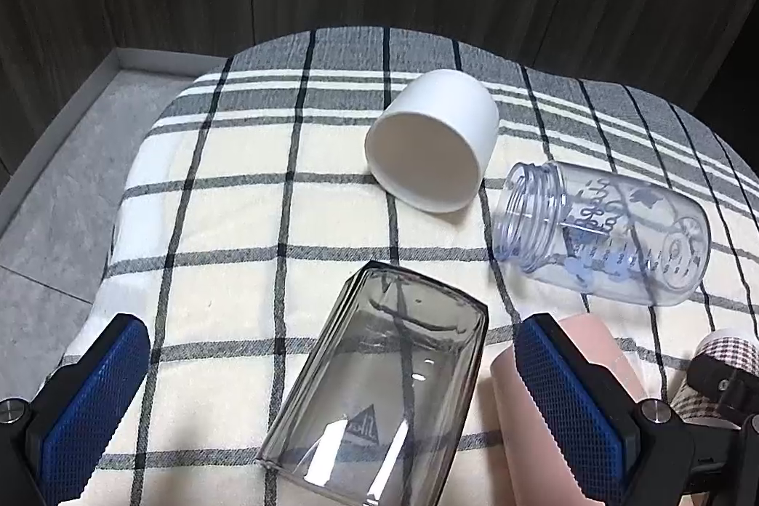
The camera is 0.210 m above the tabletop.
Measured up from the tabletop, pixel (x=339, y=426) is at 0.051 m.
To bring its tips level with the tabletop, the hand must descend 0.087 m.
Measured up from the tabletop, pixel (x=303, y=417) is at 0.052 m.
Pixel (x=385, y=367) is 0.050 m above the tabletop.
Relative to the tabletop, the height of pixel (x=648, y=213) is 0.064 m.
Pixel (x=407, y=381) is 0.049 m above the tabletop.
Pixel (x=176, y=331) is 0.000 m above the tabletop.
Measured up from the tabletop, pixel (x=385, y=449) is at 0.050 m.
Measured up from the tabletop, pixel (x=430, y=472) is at 0.050 m.
